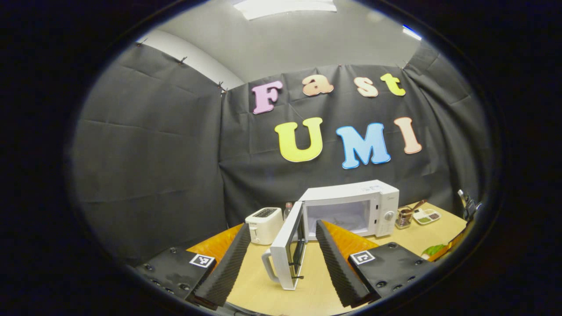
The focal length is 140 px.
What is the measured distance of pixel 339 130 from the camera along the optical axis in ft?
3.015

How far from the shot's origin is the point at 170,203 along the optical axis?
60.6cm

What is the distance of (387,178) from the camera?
76.5 cm

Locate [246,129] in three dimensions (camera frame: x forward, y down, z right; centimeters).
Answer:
(114.1, -29.5, -29.2)

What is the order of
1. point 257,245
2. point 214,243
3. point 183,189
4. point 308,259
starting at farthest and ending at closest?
point 183,189 > point 257,245 > point 308,259 > point 214,243

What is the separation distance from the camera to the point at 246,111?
118.0cm

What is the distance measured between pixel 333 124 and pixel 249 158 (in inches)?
27.41

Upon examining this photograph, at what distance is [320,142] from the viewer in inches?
37.01

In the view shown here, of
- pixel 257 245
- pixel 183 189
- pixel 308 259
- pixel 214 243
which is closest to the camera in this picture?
pixel 214 243

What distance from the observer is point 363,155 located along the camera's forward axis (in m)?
0.846

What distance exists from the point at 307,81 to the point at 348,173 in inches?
37.93

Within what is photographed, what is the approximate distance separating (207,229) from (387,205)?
1.091 meters

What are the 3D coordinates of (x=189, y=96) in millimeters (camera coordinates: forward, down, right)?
(883, -613, -772)

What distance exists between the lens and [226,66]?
217.5 cm

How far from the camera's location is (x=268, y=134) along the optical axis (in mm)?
1068

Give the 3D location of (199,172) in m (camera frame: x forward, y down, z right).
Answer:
(0.887, 0.097, -0.585)

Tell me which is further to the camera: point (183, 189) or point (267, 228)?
point (183, 189)

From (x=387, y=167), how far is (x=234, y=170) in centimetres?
114.3

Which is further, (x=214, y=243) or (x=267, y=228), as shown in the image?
(x=267, y=228)

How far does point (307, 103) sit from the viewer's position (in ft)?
3.396

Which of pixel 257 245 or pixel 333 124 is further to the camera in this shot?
pixel 333 124

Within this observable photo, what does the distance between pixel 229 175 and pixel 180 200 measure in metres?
0.471

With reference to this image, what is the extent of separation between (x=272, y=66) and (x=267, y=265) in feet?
10.451
